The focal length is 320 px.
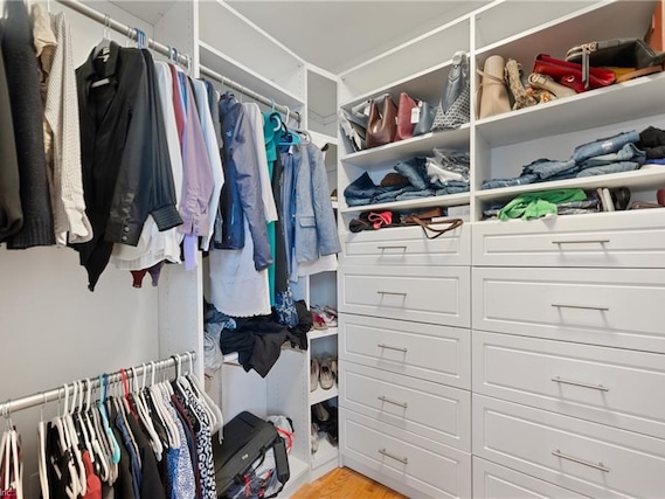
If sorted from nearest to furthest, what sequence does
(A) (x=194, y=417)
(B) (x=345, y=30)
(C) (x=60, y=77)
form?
(C) (x=60, y=77), (A) (x=194, y=417), (B) (x=345, y=30)

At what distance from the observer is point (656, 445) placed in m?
0.97

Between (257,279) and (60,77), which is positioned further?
(257,279)

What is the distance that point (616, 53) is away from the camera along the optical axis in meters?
1.07

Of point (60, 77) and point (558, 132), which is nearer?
point (60, 77)

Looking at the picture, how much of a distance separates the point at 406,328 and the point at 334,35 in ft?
5.60

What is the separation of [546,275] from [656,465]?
666 mm

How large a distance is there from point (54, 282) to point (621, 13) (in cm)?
231

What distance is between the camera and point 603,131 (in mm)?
1352

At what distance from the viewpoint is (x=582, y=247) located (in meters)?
1.10

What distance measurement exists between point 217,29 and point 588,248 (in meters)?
1.82

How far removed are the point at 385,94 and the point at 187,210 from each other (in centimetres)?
125

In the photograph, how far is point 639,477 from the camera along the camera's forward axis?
100 cm

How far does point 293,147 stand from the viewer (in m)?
1.58

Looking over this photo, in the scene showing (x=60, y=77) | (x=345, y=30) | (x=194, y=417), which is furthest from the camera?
(x=345, y=30)

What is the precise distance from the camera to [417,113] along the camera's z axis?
1605mm

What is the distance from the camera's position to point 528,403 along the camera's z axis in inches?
47.5

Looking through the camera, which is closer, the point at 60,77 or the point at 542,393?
the point at 60,77

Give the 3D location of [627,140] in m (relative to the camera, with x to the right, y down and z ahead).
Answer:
(1.07, -0.39, 1.11)

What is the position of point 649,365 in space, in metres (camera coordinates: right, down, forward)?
(1.02, 0.37, 0.98)

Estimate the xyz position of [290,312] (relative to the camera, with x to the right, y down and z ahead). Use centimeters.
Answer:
(-21, 32, 160)

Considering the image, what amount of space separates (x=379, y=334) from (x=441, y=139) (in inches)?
41.2

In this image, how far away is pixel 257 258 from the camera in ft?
4.03
